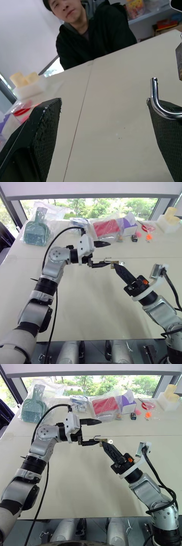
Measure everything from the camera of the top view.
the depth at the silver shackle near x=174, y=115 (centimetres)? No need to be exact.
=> It's 7 centimetres away.
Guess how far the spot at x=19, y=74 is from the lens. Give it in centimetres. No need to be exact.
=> Depth: 62 centimetres.
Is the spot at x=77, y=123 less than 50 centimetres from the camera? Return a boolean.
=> true
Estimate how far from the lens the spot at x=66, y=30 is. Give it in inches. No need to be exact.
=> Maybe 34 inches.
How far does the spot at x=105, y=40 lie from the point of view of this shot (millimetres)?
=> It's 840 millimetres away.
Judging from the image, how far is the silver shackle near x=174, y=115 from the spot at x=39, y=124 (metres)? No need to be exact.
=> I get 0.06 metres.
